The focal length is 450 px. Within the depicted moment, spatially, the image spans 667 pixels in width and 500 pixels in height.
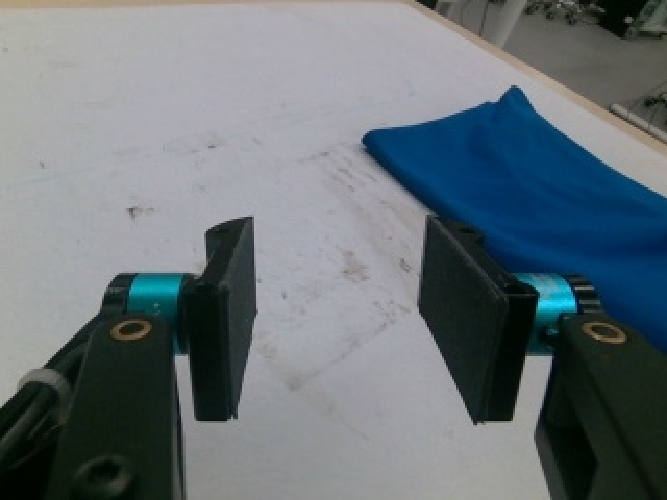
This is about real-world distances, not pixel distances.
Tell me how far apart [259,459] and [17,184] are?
0.571 ft

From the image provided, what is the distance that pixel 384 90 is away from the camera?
1.388 feet

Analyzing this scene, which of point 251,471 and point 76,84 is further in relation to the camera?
point 76,84

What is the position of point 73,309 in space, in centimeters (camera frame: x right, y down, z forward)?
(-10.3, 2.4, 17.1)

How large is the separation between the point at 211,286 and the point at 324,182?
0.21 meters

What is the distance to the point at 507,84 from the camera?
0.54 meters

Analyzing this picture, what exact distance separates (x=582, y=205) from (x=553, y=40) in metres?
3.40

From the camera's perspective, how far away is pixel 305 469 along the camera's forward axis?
0.514 ft

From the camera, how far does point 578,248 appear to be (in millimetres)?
310

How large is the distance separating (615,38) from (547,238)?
4388mm

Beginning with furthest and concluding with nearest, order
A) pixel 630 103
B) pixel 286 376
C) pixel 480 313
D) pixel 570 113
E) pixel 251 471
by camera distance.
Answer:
pixel 630 103 → pixel 570 113 → pixel 286 376 → pixel 251 471 → pixel 480 313

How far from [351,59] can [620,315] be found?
1.088ft

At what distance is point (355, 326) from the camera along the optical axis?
0.688 ft

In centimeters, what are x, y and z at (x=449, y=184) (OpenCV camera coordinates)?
(7.8, -4.5, 31.4)

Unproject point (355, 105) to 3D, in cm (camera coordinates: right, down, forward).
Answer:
(1.8, -12.2, 38.1)

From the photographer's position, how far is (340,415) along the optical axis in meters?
0.17

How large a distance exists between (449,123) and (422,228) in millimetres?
139

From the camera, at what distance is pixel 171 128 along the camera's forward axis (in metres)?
0.28

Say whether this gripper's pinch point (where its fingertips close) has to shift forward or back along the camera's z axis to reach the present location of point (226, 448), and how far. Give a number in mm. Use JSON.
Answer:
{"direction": "forward", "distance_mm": 40}

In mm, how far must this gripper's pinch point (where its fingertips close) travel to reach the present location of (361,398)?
89

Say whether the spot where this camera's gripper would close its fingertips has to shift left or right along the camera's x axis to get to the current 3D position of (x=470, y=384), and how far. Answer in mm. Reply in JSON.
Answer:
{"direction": "right", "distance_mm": 24}

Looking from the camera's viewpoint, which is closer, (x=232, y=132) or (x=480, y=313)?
(x=480, y=313)

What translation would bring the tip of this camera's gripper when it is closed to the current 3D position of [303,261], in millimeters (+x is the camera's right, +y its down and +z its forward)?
(-17, 0, 116)

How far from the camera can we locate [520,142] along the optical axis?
1.251 ft

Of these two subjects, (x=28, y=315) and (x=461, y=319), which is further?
(x=28, y=315)

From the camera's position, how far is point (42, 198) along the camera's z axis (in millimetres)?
206

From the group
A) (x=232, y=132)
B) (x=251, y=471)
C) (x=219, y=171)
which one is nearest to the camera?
(x=251, y=471)
